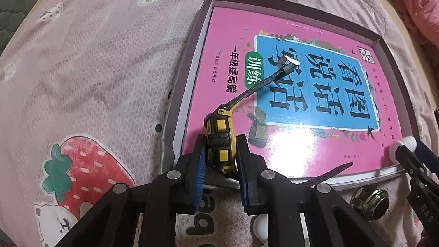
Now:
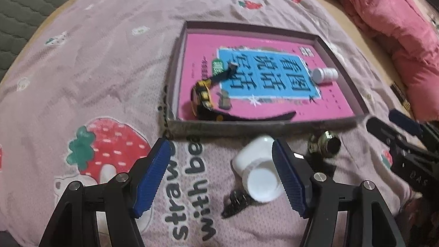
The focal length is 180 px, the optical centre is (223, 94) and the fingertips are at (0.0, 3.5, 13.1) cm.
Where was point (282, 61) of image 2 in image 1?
[341, 67]
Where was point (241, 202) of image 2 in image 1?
out of view
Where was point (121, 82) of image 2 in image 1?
[109, 79]
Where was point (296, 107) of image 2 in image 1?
[352, 145]
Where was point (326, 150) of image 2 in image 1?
[372, 212]
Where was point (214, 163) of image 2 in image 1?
[228, 224]
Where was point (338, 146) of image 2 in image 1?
[385, 208]
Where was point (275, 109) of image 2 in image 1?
[328, 148]
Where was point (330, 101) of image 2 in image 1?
[387, 136]
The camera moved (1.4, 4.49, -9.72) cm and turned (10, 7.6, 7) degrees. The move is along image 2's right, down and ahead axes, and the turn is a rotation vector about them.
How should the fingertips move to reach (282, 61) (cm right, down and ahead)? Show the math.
Same point in image 1: (341, 67)
Lens distortion: too large to triangulate
Depth ≈ 32.1 cm
Right of the camera ≈ 11.2 cm
Down from the camera ≈ -6.1 cm
From the fingertips = (right, down, depth) − fingertips = (11.2, -6.1, 32.1) − (0.0, 3.5, 13.1) = (11.2, -9.6, 19.0) cm
Between the fingers? no
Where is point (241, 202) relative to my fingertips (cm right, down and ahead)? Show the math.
Same point in image 1: out of view, so can't triangulate
Depth ≈ 16.3 cm
Right of the camera ≈ 1.9 cm
Down from the camera ≈ 11.3 cm
From the fingertips = (right, down, depth) − fingertips = (1.9, 11.3, 16.3) − (0.0, 3.5, 13.1) = (1.9, 7.8, 3.2) cm
Between the fingers? no
